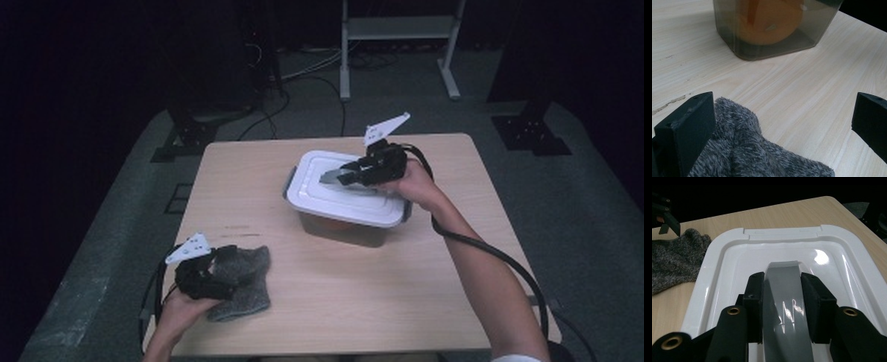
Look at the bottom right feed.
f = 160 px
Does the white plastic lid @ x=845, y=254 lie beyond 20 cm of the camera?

no

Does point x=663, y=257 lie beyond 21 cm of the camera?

yes

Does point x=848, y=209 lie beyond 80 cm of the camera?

yes

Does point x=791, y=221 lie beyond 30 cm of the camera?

yes

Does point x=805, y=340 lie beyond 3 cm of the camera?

yes

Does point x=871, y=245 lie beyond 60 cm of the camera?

no

